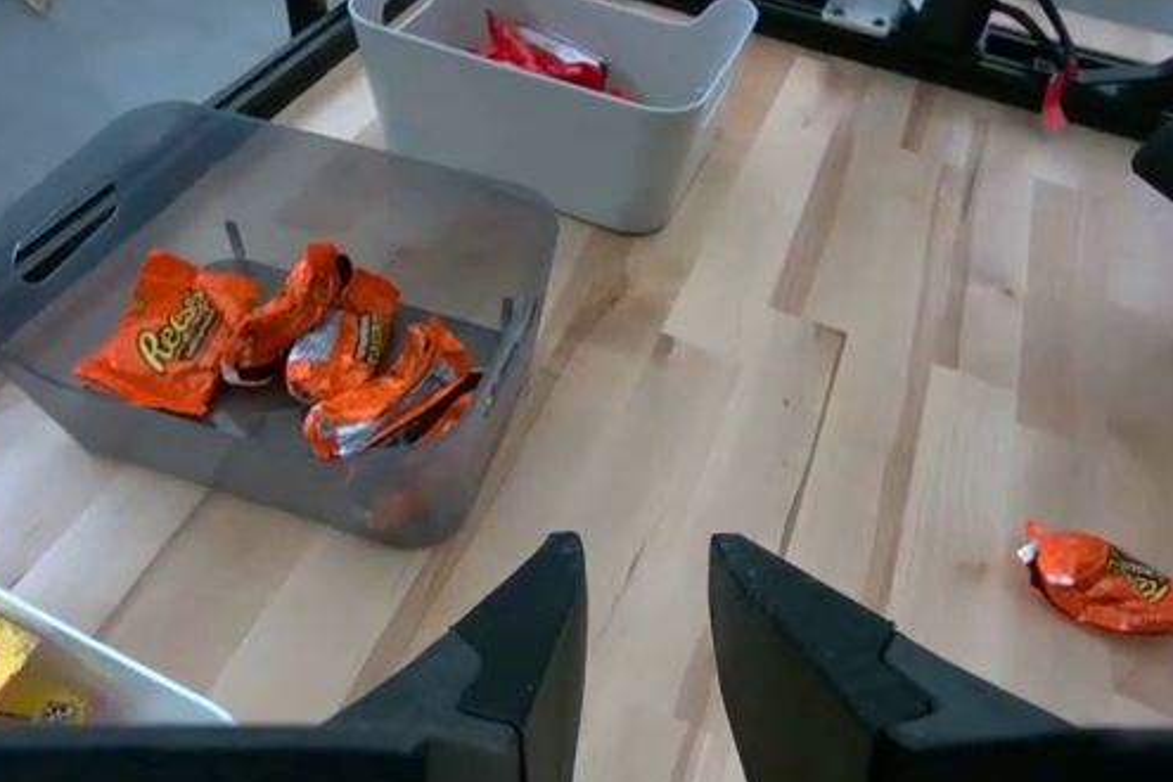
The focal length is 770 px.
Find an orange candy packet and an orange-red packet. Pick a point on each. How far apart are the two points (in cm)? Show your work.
Orange candy packet: pixel (1091, 579), depth ≈ 30.0 cm
Orange-red packet: pixel (354, 413), depth ≈ 30.8 cm
Difference in the image plane ≈ 30.0 cm
Depth difference = 30.8 − 30.0 = 0.8 cm
Distance = √(difference in the image plane² + depth difference²) = √(30.0² + 0.8²) = 30.0 cm
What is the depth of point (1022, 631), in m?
0.304
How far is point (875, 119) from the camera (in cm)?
51.6
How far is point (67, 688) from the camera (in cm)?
24.3
